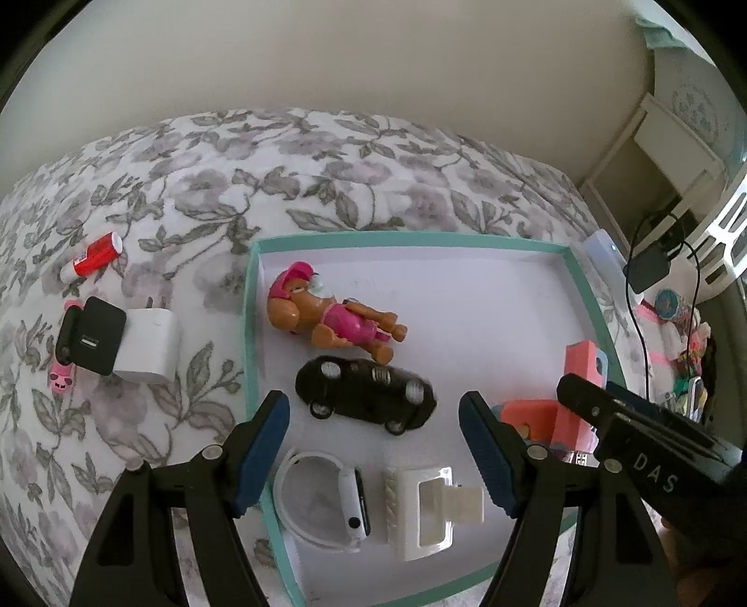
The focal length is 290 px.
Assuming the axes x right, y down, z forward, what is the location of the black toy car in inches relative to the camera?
(-0.3, 1.3, 5.5)
